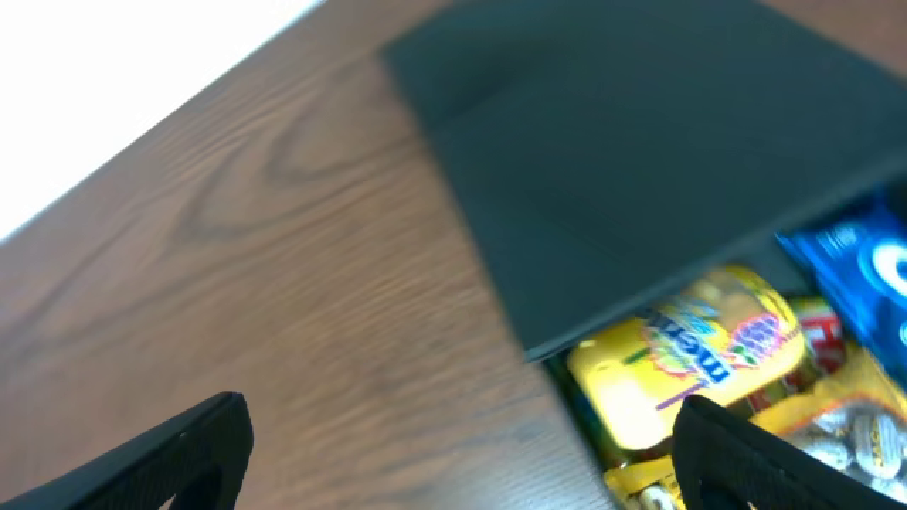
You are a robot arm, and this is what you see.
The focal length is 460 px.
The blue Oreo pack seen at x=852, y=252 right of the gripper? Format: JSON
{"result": true}
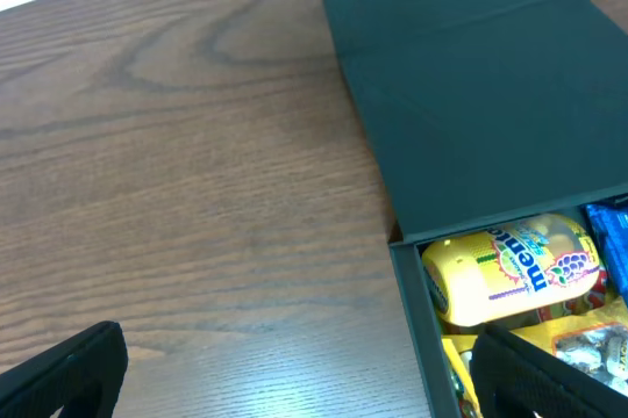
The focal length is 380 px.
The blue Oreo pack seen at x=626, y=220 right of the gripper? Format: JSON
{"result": true}
